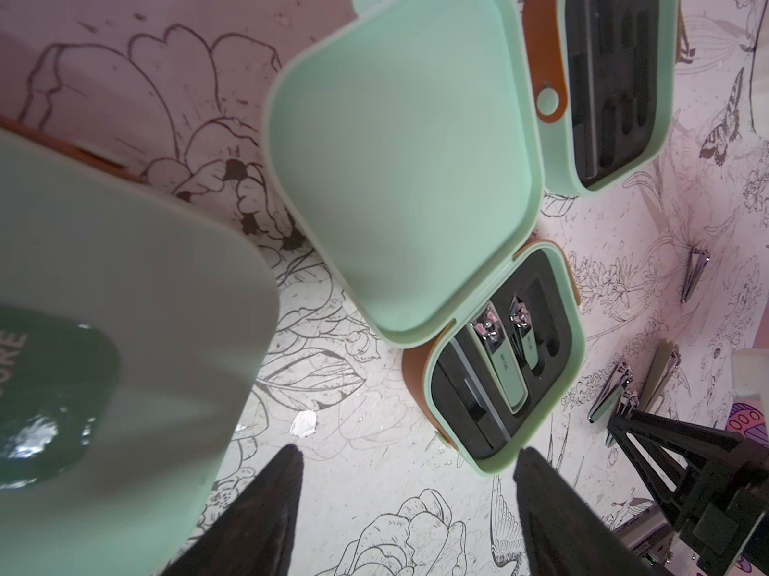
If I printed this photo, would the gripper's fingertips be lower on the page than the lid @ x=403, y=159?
Yes.
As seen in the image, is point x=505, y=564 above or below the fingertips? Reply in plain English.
In the image, point x=505, y=564 is below the fingertips.
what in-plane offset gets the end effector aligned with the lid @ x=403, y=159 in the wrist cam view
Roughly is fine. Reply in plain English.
Slide 0 cm to the left and 7 cm up.
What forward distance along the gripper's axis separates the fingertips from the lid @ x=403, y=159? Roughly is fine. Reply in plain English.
Roughly 6 cm ahead of the tips.
